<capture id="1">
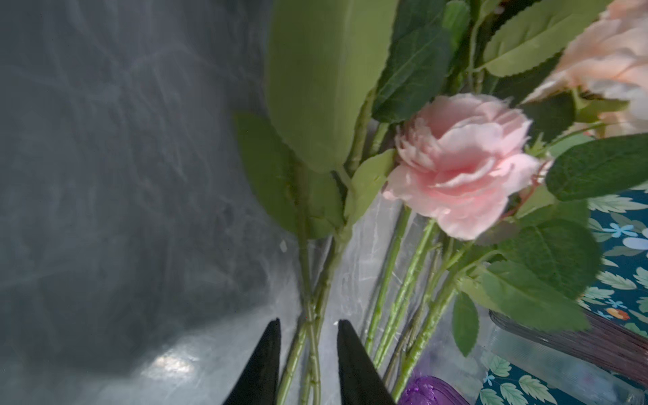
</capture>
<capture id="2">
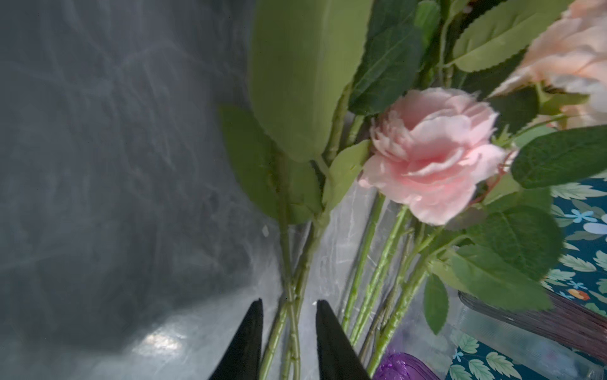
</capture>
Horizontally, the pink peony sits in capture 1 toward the right.
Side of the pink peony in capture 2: right.
